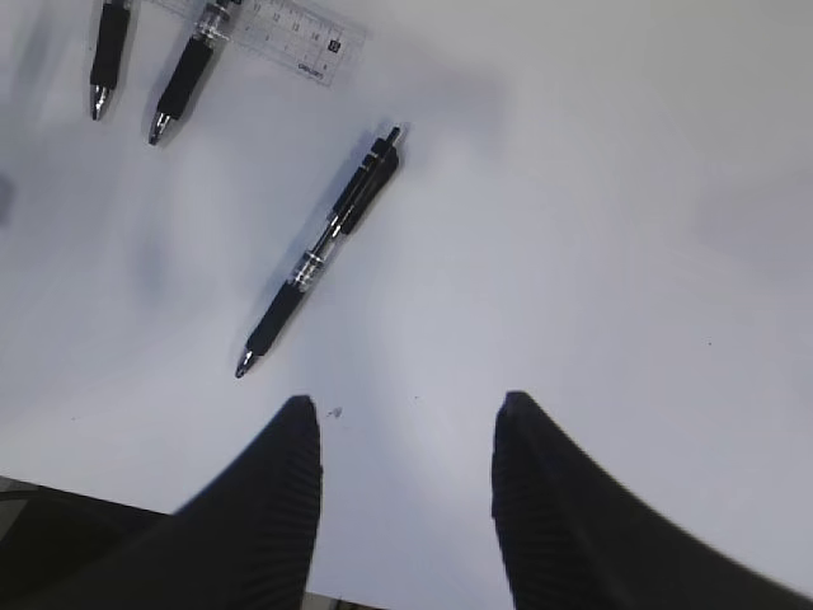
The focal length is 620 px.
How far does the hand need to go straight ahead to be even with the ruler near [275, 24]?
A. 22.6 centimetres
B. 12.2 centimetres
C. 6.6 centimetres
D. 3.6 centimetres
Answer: A
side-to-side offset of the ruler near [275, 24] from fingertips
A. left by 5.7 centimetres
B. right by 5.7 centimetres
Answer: A
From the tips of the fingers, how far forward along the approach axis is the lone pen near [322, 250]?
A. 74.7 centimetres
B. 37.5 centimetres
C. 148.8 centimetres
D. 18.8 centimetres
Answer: D
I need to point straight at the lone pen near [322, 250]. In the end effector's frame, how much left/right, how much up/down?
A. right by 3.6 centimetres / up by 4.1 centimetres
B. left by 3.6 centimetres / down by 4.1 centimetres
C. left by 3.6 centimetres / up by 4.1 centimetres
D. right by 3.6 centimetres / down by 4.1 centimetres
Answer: B
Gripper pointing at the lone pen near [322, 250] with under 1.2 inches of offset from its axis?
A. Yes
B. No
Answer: B
